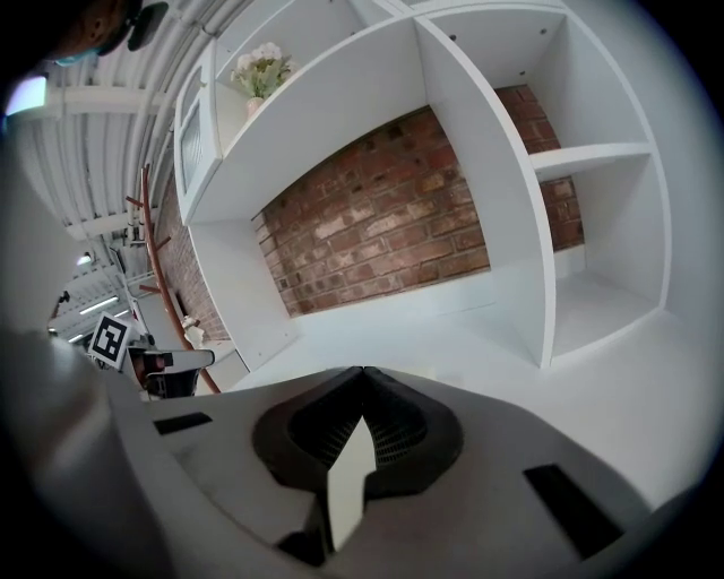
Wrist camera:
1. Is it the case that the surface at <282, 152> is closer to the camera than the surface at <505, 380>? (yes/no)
no
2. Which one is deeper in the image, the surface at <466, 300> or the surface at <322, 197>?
the surface at <322, 197>
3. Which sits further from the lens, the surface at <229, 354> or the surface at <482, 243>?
the surface at <229, 354>
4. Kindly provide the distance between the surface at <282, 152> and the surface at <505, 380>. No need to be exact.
60 cm
